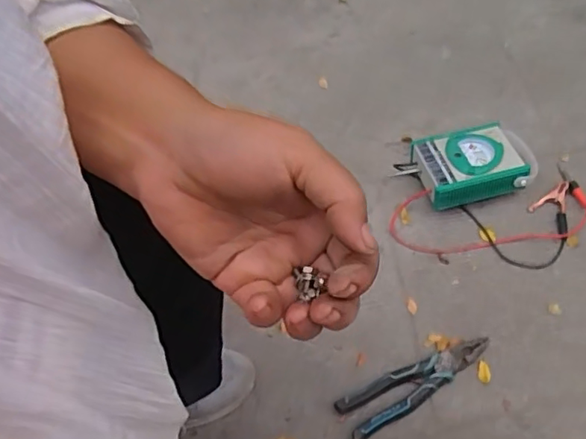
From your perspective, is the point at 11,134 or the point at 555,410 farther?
the point at 555,410

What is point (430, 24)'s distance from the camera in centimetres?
115.3

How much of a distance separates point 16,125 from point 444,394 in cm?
52.7

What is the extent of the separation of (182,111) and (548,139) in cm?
76.1

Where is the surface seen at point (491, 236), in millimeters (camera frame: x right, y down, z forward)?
(283, 24, 759)

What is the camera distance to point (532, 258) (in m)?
0.729

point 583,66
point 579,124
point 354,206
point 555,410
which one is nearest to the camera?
point 354,206

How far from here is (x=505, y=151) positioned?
778mm

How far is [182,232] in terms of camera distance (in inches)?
10.81

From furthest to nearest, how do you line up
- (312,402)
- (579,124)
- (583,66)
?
1. (583,66)
2. (579,124)
3. (312,402)

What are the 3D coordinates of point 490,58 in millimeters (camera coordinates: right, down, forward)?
(372, -304, 1007)

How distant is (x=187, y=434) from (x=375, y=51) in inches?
31.89

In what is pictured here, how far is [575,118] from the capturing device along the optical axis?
0.865 metres

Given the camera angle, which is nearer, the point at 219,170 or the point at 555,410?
the point at 219,170

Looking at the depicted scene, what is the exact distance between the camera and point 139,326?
33.2 cm

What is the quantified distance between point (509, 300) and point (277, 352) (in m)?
0.302

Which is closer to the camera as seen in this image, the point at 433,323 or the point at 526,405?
the point at 526,405

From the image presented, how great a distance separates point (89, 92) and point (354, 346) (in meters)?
0.485

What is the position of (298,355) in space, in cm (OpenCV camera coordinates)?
(0.9, 16.9, 70.1)

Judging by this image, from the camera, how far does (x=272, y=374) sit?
0.688m

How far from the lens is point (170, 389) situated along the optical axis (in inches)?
14.28

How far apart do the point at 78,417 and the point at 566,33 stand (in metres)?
1.104

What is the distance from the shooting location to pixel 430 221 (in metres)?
0.804
